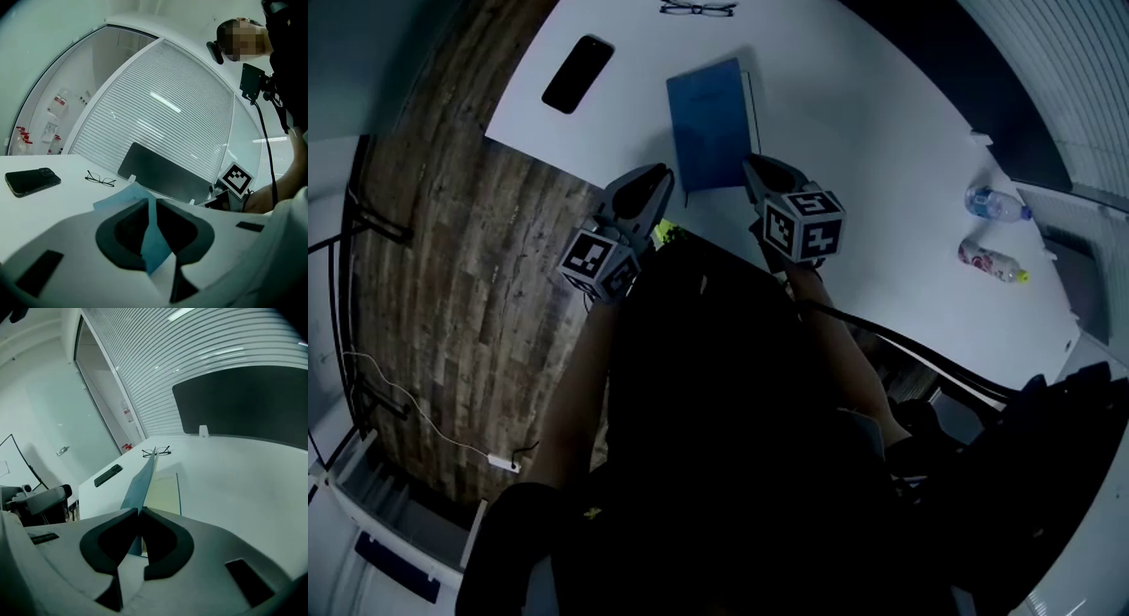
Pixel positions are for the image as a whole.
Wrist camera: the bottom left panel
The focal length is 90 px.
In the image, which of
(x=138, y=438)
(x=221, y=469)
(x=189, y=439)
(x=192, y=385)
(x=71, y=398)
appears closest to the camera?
(x=221, y=469)

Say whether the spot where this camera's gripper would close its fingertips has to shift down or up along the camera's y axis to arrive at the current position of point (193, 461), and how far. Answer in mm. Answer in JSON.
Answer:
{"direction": "up", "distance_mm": 55}

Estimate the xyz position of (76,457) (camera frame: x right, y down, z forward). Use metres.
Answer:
(-1.172, -0.059, 1.078)

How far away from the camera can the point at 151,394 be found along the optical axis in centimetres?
48.0

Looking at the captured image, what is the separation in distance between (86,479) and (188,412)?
1.616 m

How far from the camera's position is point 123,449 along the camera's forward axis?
1.662 meters

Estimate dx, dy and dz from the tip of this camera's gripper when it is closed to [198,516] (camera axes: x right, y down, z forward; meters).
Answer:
(0.108, 0.049, 0.046)

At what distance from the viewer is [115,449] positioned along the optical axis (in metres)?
1.499

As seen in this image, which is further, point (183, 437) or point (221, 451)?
point (183, 437)

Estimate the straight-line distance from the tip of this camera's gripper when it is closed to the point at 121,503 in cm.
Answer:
15.5

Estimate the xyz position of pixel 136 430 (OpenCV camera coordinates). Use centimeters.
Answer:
(-33.3, -63.4, 173.2)

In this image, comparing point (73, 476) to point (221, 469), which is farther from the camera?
point (73, 476)

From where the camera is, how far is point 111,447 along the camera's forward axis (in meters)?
1.439

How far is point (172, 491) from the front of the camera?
220 millimetres

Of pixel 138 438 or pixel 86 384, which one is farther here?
pixel 138 438

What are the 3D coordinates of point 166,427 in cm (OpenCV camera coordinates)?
(8.3, -22.0, 57.4)

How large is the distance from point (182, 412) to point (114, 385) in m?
1.940

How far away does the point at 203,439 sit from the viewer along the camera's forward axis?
37.3 cm

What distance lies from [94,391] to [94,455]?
1.171 metres

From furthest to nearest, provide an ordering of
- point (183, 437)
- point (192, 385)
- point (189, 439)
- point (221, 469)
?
point (183, 437)
point (189, 439)
point (192, 385)
point (221, 469)

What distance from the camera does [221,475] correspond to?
205 millimetres

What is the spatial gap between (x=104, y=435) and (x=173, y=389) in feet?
4.382

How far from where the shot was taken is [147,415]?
24.19 inches

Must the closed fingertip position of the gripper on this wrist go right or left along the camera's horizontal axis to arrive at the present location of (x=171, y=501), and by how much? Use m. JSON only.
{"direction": "right", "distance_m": 0.064}

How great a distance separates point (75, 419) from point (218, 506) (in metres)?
1.660

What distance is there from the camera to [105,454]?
139.6 centimetres

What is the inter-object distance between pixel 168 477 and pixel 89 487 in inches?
14.37
